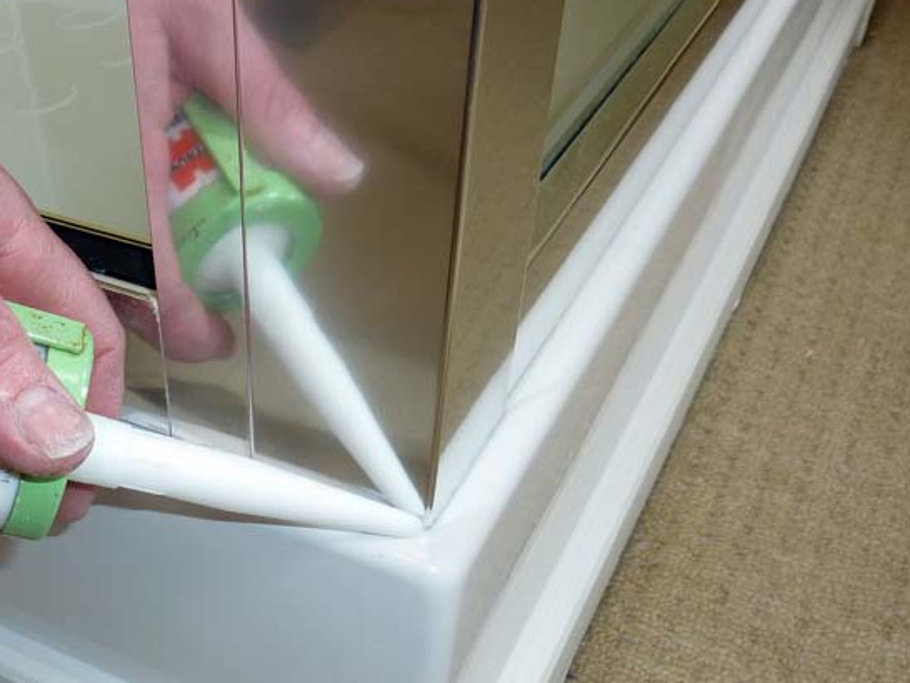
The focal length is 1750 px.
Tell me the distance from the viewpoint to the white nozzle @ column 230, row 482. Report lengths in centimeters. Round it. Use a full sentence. The white nozzle @ column 230, row 482 lies at roughly 40 centimeters from the camera.
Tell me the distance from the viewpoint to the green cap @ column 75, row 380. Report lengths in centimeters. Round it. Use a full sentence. The green cap @ column 75, row 380 lies at roughly 38 centimeters from the camera.
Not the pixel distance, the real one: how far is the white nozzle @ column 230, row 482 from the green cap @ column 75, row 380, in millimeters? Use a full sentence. Measured point to point, the white nozzle @ column 230, row 482 and the green cap @ column 75, row 380 are 45 millimeters apart.
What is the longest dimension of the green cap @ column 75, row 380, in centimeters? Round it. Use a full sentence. Physically, the green cap @ column 75, row 380 is about 5 centimeters in length.
